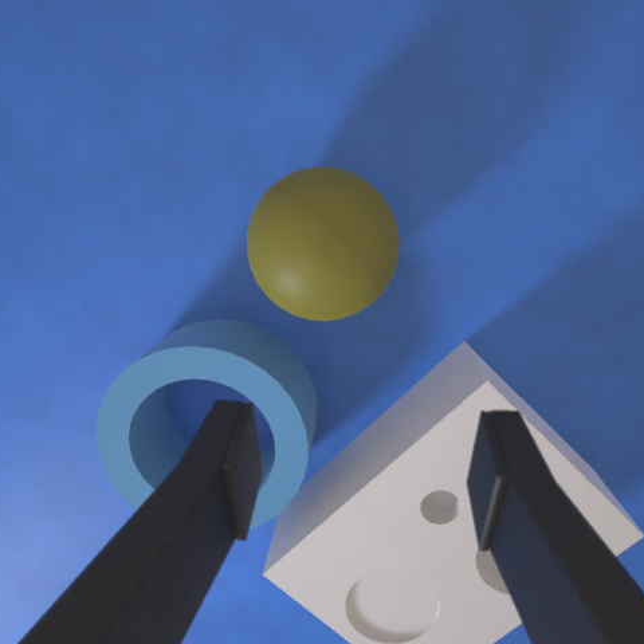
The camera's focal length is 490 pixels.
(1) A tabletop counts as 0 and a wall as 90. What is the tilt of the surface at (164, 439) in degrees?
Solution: 90 degrees
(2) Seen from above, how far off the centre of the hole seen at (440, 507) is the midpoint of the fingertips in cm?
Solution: 11.6 cm
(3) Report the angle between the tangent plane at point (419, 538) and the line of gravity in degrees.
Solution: 90 degrees
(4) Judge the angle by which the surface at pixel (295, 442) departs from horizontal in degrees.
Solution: 0 degrees
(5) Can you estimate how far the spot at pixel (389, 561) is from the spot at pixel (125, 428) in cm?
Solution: 15.4 cm
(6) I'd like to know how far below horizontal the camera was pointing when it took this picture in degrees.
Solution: 73 degrees
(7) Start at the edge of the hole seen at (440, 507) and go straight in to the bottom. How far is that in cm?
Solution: 1.0 cm
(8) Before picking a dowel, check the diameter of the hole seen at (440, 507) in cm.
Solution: 2.0 cm
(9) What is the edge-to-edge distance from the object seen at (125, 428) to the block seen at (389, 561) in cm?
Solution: 1.6 cm
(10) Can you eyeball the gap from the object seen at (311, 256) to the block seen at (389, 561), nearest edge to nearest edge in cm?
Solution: 6.1 cm
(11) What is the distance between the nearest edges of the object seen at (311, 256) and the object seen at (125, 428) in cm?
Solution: 3.0 cm
